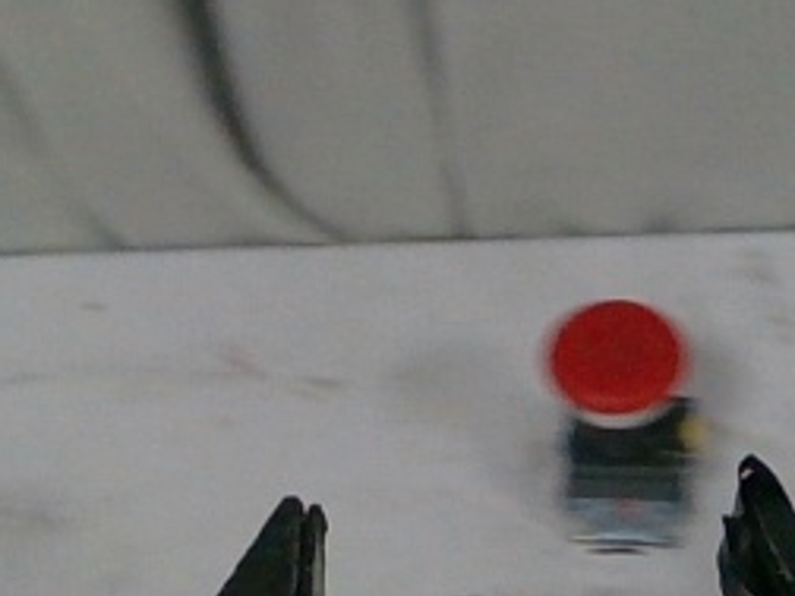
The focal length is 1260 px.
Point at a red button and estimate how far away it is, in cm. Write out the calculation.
Location: (613, 354)
Endpoints: (550, 357), (686, 357)
Size in the image = 686 - 550 = 136 px
Physical size ≈ 3.6 cm
Depth = focal length * physical size / size in the image = 1260 * 3.6 / 136 = 33.4 cm
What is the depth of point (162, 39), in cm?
39.5
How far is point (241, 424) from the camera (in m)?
0.44
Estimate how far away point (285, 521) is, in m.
0.09
